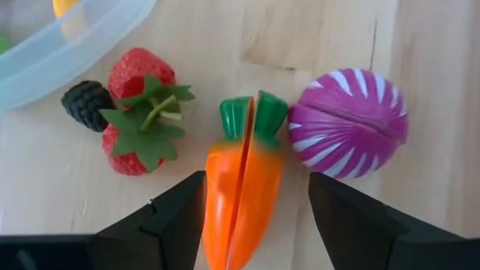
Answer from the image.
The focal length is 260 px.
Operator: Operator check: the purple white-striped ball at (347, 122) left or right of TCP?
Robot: Right
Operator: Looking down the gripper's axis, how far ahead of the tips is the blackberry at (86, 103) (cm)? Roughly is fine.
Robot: 3 cm
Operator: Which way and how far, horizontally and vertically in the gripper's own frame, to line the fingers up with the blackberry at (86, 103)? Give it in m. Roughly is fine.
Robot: Left: 0.08 m; up: 0.03 m
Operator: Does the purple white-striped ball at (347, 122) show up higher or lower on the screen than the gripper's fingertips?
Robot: Higher
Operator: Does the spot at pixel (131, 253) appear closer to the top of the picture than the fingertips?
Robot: No
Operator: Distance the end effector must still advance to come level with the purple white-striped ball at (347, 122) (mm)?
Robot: 8 mm
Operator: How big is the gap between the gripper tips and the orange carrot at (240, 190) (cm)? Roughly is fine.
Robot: 1 cm
